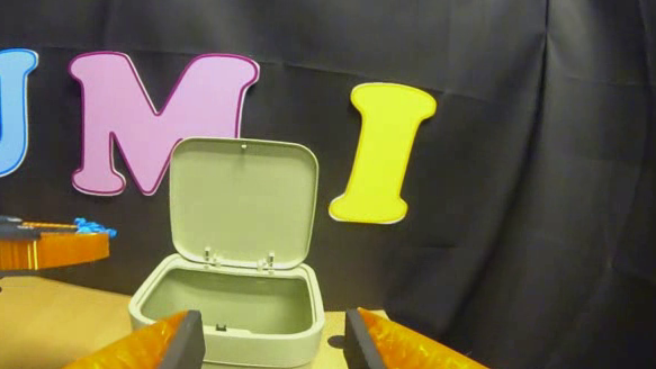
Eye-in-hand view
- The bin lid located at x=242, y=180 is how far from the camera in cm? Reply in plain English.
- From the lens, the bin lid located at x=242, y=180 is about 46 centimetres away.
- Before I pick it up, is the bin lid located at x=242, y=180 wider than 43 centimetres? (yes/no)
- no
